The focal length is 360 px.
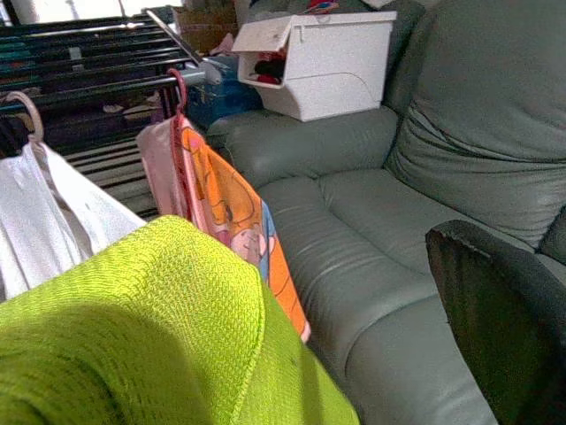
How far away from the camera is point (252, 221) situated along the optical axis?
1.882 feet

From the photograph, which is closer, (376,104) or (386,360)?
(386,360)

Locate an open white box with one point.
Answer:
(318,62)

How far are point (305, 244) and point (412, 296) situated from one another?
0.853 feet

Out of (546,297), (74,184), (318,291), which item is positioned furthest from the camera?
(318,291)

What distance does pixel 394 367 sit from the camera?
1.924 ft

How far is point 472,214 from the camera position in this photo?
3.032 feet

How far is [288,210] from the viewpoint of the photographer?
94.4 cm

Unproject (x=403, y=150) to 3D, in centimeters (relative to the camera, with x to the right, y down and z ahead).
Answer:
(36.9, -18.2, 108.6)

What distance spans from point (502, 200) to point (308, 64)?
2.098 ft

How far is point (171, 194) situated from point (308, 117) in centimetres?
58.9

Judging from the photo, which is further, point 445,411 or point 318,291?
point 318,291

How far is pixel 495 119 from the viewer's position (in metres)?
0.882

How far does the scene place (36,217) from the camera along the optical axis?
589 millimetres

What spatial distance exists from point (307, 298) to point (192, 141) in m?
0.400

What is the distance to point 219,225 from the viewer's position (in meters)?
0.617

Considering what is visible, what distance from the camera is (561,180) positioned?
837 mm

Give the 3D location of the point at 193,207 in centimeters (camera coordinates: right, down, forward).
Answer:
(-15.6, -0.5, 62.4)
